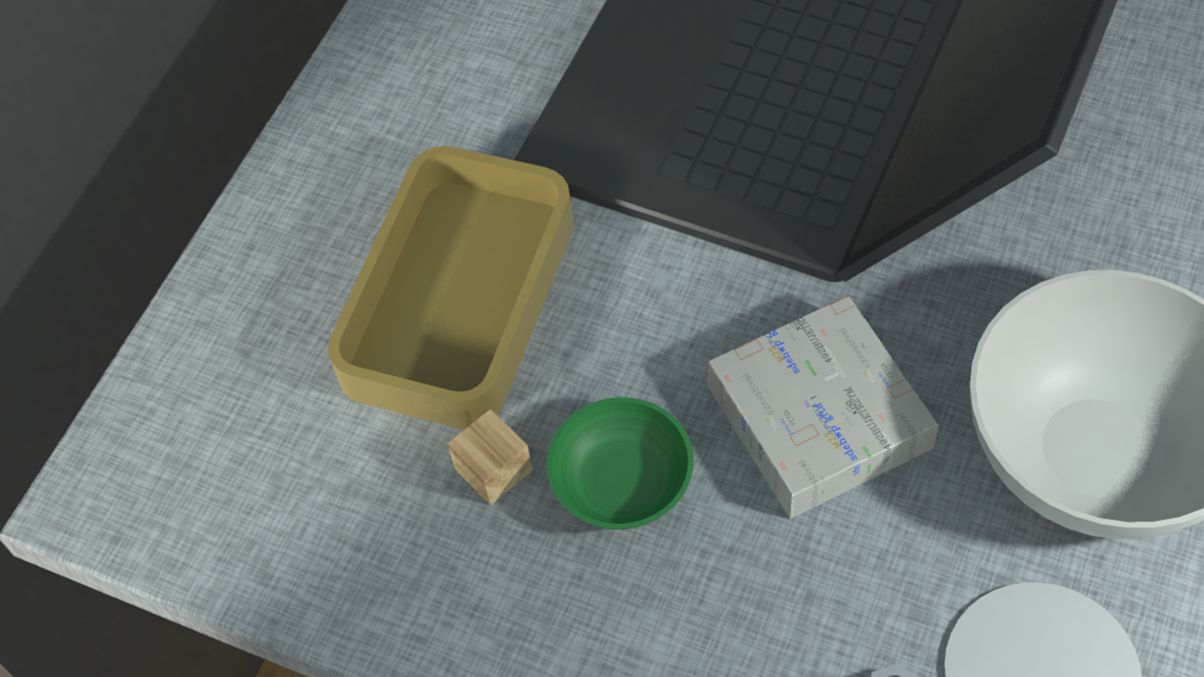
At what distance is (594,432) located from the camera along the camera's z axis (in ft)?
3.173

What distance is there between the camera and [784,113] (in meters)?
1.070

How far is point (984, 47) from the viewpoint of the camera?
3.299 ft

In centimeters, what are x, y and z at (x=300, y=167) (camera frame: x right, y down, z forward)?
(-18.9, -10.7, 108.9)

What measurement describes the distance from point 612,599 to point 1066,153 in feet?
1.303

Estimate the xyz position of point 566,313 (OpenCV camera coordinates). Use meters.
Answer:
(-0.021, -0.015, 1.020)

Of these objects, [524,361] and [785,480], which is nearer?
[785,480]

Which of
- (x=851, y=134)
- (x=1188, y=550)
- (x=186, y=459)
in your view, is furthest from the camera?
(x=851, y=134)

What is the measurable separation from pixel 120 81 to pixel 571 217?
1.119ft

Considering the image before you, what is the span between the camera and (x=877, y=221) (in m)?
0.995

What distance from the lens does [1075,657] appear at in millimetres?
888

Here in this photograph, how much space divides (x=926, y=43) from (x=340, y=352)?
41.7cm

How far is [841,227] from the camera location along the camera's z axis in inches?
40.35

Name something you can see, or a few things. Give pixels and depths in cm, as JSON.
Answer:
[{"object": "tray", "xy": [452, 287], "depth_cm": 103.1}]

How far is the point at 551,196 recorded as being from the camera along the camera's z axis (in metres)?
1.047

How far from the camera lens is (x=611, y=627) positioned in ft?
3.008

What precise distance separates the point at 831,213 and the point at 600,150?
148 millimetres

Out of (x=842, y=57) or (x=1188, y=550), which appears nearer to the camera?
(x=1188, y=550)
